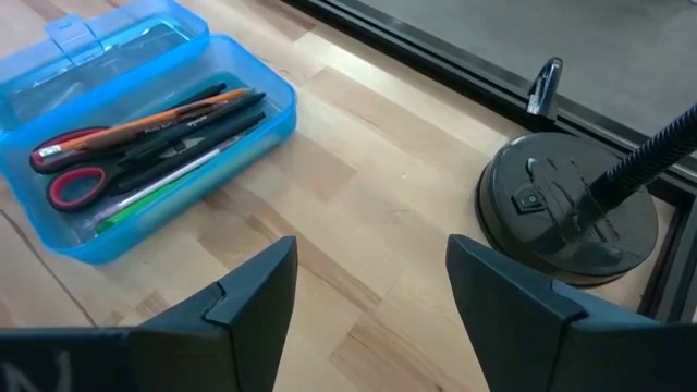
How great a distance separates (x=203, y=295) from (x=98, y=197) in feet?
0.92

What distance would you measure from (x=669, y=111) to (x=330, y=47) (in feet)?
6.42

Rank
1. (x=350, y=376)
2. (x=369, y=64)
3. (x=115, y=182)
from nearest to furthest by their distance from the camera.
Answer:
(x=350, y=376), (x=115, y=182), (x=369, y=64)

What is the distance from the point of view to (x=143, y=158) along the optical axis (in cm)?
29.9

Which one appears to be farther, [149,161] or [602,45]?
[602,45]

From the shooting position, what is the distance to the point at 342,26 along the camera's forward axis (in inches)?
16.08

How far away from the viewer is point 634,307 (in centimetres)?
25.2

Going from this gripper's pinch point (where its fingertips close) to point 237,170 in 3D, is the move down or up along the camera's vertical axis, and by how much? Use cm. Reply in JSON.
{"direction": "up", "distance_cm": 3.9}

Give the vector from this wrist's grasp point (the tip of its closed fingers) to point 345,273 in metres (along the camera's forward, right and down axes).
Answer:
(0.155, -0.011, 0.040)

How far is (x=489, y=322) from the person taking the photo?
0.08m

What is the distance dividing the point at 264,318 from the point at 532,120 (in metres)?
0.33

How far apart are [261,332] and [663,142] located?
0.881ft

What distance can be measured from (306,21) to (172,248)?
301 millimetres

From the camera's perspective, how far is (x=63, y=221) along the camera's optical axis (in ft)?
0.91

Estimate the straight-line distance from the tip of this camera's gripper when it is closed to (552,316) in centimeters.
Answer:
5.3

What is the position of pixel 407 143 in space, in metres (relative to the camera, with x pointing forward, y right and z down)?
(0.326, 0.056, -0.047)

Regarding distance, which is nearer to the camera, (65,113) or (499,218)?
(499,218)

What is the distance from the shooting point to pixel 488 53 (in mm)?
1817

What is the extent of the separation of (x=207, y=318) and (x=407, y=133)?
0.967 feet

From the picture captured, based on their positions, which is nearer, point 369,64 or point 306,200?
point 306,200

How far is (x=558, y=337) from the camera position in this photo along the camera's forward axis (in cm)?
6.2

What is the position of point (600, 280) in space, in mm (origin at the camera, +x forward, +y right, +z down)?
(245, 177, 60)

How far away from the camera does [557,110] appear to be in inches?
12.47

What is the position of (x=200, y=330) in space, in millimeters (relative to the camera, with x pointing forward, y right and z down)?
(55, -23, 21)

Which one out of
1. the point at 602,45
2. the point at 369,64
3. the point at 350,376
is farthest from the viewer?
the point at 602,45

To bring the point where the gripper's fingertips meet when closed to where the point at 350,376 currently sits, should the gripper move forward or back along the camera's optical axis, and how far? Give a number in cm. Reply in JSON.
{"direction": "forward", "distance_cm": 12.0}

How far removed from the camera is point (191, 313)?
0.06m
